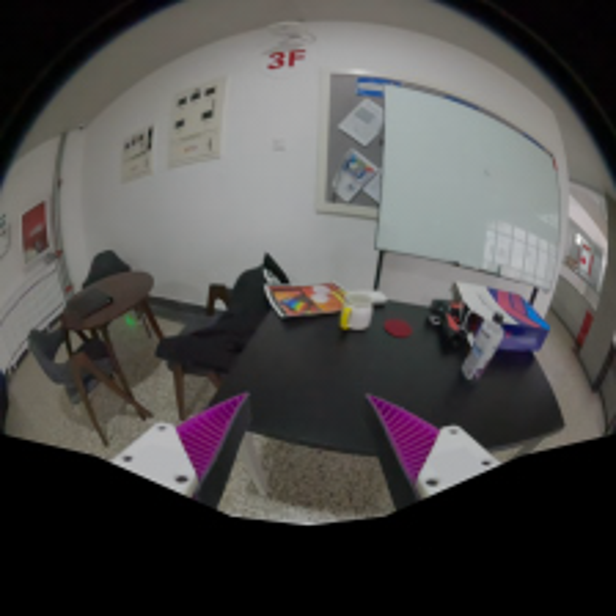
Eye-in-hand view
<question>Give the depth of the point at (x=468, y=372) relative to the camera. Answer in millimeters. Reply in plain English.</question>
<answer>From where the picture was taken, the point at (x=468, y=372) is about 509 millimeters away.</answer>
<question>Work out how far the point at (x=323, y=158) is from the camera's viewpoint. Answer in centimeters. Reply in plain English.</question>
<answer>The depth of the point at (x=323, y=158) is 127.9 centimeters.</answer>
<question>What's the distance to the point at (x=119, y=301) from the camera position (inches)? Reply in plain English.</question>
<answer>The estimated depth of the point at (x=119, y=301) from the camera is 38.0 inches.</answer>
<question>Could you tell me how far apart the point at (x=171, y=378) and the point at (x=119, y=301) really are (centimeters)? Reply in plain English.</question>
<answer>The distance from the point at (x=171, y=378) to the point at (x=119, y=301) is 75.8 centimeters.</answer>
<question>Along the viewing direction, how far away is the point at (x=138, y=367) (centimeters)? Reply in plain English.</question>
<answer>Looking through the camera, the point at (x=138, y=367) is about 152.5 centimeters away.</answer>
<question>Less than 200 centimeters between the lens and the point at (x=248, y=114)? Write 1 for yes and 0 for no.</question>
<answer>1</answer>
